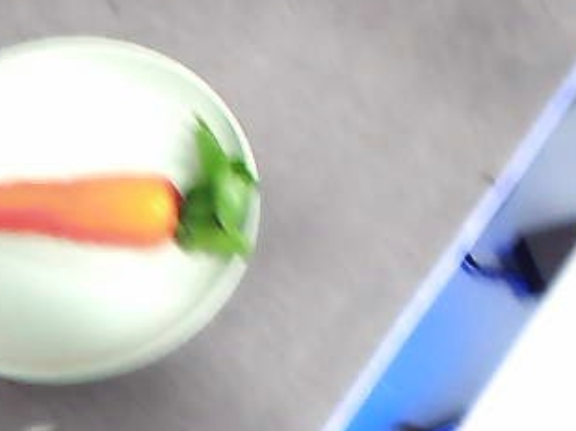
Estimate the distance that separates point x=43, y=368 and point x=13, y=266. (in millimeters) About 62 millimeters, straight-line.
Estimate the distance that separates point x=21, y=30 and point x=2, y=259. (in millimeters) About 152 millimeters, straight-line.
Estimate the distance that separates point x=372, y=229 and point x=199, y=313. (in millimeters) About 106 millimeters, straight-line.
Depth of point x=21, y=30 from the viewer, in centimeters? I'd estimate 51.6 centimeters.
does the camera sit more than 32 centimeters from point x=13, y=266 yes
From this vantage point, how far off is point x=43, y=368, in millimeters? I'd say 420 millimeters.
